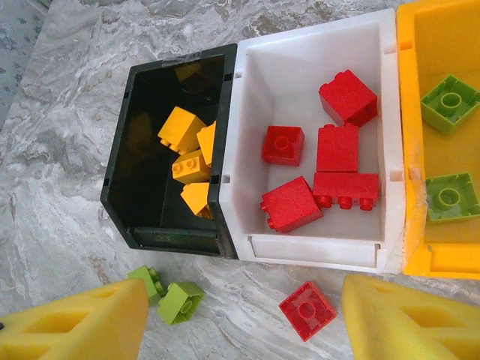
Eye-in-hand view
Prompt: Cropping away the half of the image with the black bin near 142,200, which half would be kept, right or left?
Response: Right

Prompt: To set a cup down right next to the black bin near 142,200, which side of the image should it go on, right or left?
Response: Left

